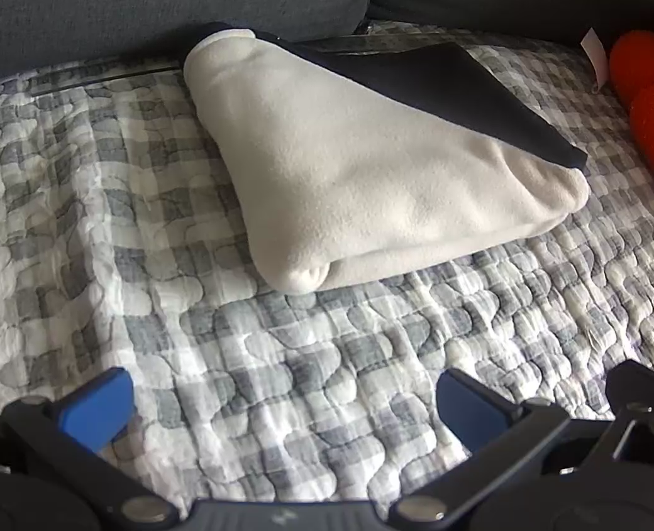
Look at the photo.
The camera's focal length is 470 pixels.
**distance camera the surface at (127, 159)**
Approximately 23 centimetres.

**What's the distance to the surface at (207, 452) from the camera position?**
It's 17 centimetres away.

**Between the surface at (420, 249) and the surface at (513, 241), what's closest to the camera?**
The surface at (420, 249) is closest.

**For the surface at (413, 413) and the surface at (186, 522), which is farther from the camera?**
The surface at (413, 413) is further away.

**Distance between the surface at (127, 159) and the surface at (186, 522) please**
Close to 22 centimetres.

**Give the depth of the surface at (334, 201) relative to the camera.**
19 centimetres, roughly.

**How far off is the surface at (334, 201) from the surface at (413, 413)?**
It comes to 10 centimetres.

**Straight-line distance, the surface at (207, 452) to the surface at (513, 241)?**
The distance is about 21 centimetres.

